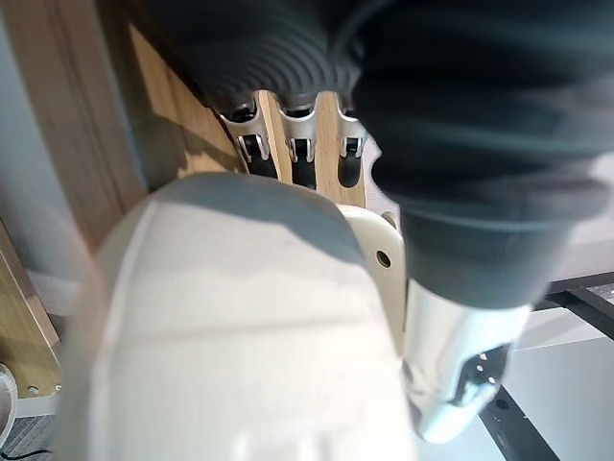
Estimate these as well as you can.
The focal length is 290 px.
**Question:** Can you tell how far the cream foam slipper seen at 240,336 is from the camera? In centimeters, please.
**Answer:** Maybe 6.8 cm.

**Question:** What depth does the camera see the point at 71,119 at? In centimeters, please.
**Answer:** Around 9.1 cm.

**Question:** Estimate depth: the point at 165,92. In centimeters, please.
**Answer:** 8.9 cm.

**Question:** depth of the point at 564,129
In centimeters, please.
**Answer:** Approximately 4.0 cm.

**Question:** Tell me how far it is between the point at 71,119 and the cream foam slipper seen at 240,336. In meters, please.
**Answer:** Just about 0.087 m.

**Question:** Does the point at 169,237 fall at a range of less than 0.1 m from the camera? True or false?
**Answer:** True

